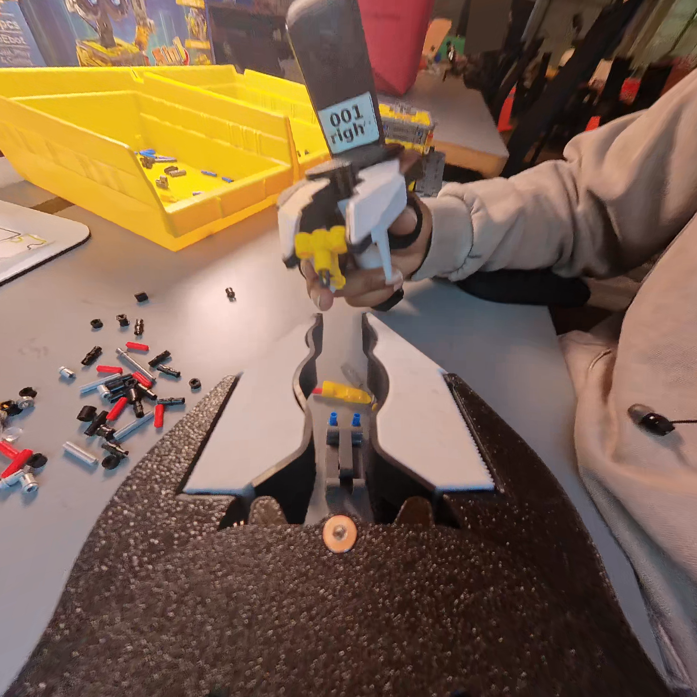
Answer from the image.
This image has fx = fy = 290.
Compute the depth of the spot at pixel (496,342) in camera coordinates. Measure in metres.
Close to 0.294 metres.
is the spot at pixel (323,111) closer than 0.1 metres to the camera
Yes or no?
no
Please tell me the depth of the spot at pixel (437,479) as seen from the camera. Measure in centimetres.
Looks like 6.5 centimetres.
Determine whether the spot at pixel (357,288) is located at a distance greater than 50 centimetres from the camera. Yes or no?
no
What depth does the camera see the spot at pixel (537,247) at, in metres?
Somewhere near 0.318 metres.
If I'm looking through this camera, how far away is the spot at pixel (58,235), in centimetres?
30.4 centimetres, roughly.
